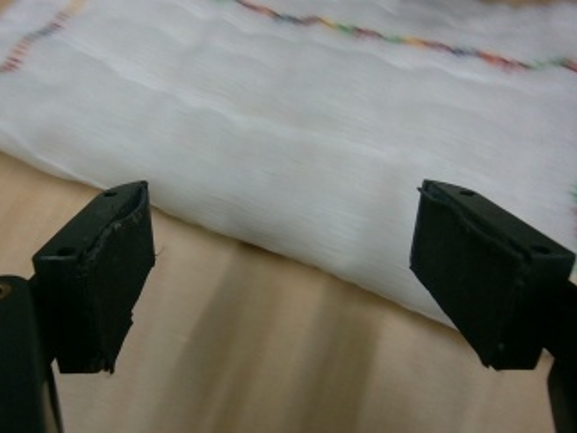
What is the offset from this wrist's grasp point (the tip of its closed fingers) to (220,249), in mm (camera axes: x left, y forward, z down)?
(19, 25, 16)

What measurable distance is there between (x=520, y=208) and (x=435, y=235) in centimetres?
6.9

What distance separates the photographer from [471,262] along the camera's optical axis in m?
0.083

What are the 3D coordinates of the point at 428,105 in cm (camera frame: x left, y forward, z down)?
(-5.5, 16.1, -4.4)

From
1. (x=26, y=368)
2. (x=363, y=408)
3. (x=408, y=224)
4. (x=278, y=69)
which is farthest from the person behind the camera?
(x=278, y=69)

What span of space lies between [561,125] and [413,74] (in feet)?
0.194

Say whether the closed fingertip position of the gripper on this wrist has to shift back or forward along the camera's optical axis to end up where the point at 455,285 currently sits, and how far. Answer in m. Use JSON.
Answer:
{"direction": "back", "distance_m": 0.020}

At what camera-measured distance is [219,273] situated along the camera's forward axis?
5.07 inches

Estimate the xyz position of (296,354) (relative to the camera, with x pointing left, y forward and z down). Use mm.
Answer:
(-2, 120, 42)

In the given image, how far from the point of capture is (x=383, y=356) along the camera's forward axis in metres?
0.121

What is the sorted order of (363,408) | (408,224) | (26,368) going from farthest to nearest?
(408,224)
(363,408)
(26,368)

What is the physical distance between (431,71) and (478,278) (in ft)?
0.379

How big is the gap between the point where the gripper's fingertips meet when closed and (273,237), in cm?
2.8

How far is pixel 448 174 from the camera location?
0.148 m

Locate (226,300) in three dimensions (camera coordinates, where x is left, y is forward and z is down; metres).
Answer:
(0.020, 0.125, 0.027)

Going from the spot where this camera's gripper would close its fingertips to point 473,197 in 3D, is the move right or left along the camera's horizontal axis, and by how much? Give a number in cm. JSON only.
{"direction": "right", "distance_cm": 4.5}

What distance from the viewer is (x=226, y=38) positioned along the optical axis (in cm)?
17.0

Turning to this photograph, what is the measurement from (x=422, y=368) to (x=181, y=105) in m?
0.128

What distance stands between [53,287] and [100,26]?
0.155m

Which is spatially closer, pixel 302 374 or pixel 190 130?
pixel 302 374

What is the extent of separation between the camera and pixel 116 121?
150 mm

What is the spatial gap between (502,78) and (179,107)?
13.4 centimetres

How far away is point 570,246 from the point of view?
138 millimetres

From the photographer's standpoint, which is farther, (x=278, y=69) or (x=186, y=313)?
(x=278, y=69)

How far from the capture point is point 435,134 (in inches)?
6.10

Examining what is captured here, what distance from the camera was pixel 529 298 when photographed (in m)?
0.073
